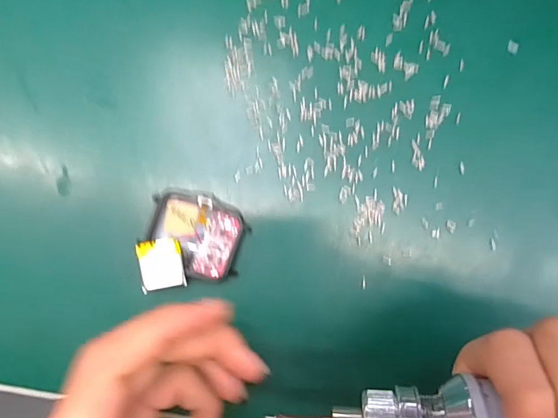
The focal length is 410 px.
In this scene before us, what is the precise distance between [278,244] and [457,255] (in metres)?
0.095

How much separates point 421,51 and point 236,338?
0.177 meters

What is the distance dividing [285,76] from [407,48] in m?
0.069

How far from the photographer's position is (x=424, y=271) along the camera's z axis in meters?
0.215

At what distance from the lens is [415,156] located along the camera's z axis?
22.0cm

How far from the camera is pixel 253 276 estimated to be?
0.211m

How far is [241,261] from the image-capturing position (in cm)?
21.0

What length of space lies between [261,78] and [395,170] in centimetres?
8.5

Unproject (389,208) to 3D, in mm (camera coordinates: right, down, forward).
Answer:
(58, 0, 216)

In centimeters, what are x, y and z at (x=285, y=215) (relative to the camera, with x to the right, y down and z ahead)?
(0.3, 0.3, 21.3)

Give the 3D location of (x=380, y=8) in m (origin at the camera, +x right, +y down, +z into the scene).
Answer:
(0.055, -0.109, 0.224)

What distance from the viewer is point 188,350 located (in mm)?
149

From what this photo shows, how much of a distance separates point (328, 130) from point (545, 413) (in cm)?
14.9

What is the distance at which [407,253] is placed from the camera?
0.708 feet

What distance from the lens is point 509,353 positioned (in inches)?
5.09

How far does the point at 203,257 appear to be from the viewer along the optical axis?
0.657 feet

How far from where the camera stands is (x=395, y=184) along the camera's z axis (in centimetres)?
21.8

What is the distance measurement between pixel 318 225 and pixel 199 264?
0.063 metres
